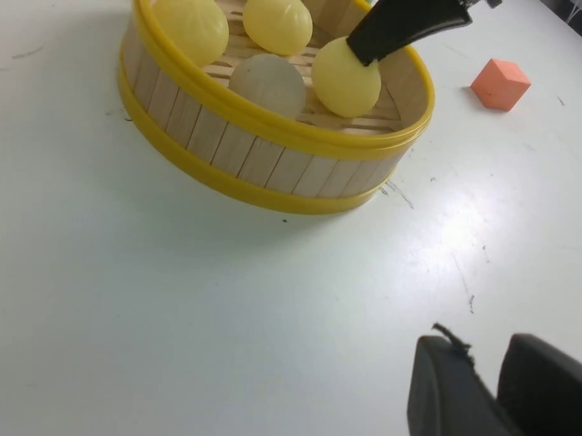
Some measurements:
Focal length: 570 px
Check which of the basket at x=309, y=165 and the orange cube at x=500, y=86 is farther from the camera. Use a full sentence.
Of the basket at x=309, y=165 and the orange cube at x=500, y=86, the one sitting further away is the orange cube.

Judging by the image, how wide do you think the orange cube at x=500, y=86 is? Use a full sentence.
From the image, the width of the orange cube at x=500, y=86 is estimated at 4.7 cm.

